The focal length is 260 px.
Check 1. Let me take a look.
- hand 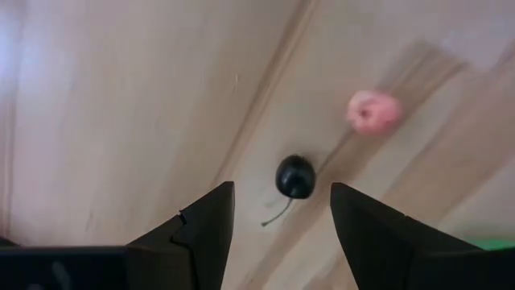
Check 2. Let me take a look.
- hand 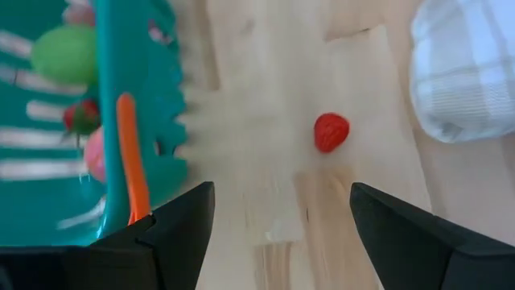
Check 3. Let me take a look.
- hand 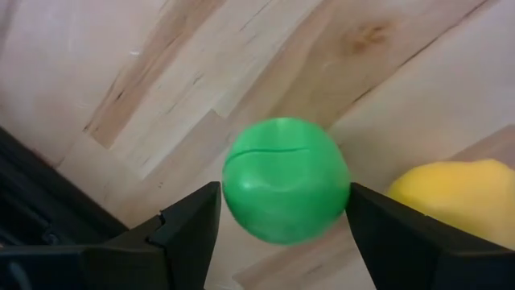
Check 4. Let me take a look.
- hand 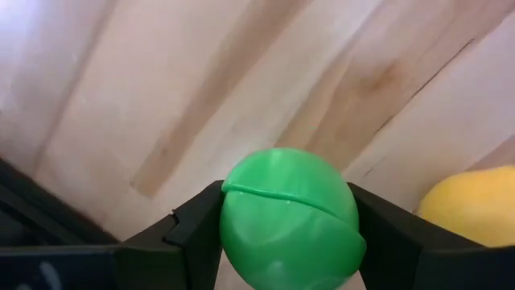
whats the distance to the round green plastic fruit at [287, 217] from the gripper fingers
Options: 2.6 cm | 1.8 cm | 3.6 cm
3.6 cm

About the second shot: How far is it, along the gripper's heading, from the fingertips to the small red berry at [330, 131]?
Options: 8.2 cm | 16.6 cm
8.2 cm

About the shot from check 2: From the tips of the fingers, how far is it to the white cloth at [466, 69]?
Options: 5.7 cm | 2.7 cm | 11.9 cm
11.9 cm

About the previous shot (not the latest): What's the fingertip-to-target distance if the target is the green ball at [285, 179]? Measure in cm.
2.4 cm

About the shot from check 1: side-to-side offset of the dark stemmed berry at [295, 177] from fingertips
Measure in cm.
right by 1.0 cm

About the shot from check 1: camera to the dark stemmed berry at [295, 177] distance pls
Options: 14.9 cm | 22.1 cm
14.9 cm

